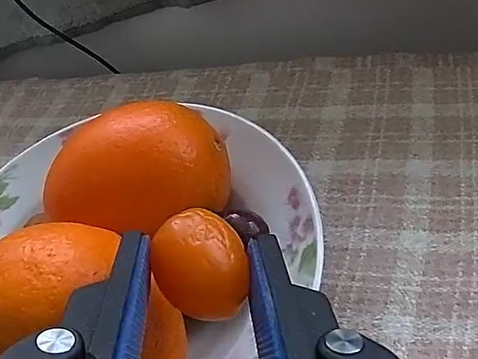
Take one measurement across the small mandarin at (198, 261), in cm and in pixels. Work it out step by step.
Real size ≈ 2.9 cm
Edge pixels: (178, 214), (223, 319)
Size in the image = √((223 - 178)² + (319 - 214)²) = 114 px
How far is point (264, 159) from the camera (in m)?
0.198
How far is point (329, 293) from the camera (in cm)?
17.4
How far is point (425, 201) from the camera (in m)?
0.191
